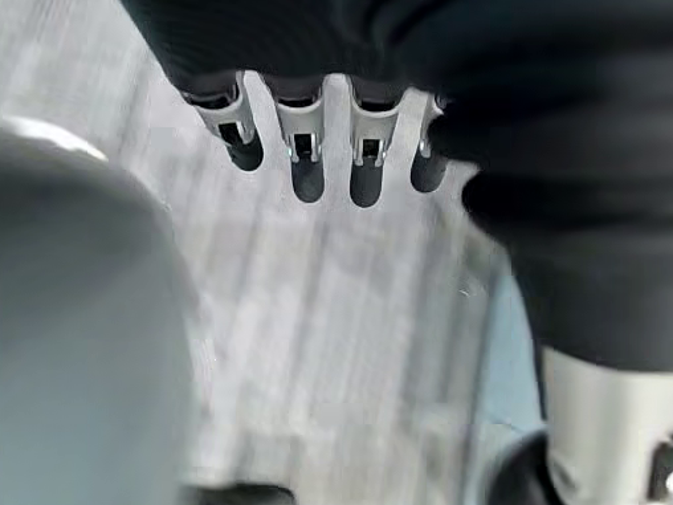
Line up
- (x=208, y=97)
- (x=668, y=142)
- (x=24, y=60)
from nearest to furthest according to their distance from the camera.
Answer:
(x=668, y=142) < (x=208, y=97) < (x=24, y=60)

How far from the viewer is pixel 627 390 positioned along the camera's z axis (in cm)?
6.8

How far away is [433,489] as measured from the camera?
620mm

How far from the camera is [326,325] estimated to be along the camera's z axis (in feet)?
1.976

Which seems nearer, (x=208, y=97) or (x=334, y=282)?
(x=208, y=97)

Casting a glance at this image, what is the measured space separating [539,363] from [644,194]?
0.135 ft

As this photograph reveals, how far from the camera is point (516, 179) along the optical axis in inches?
2.61

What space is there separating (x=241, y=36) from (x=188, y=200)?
21.21 inches

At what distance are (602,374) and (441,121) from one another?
0.170 feet

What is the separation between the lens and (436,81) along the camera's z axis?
6.6 centimetres

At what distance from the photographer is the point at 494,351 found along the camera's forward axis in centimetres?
58.1

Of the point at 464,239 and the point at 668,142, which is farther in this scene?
the point at 464,239

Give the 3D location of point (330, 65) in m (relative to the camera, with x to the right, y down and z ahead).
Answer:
(-0.001, -0.036, 0.080)

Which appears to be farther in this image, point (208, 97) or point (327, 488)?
point (327, 488)

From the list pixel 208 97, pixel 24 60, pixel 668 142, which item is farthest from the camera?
pixel 24 60

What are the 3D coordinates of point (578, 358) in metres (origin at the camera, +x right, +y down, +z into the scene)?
(0.043, 0.019, 0.072)

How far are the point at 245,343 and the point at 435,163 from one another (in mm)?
485

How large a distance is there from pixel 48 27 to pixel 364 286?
0.549 metres

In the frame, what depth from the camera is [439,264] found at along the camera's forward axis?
653 mm

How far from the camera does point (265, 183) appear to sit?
602mm

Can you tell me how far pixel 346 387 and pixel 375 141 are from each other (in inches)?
19.93

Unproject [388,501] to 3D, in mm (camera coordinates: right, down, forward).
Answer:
(77, 366, 601)

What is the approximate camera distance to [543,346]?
7.8 cm
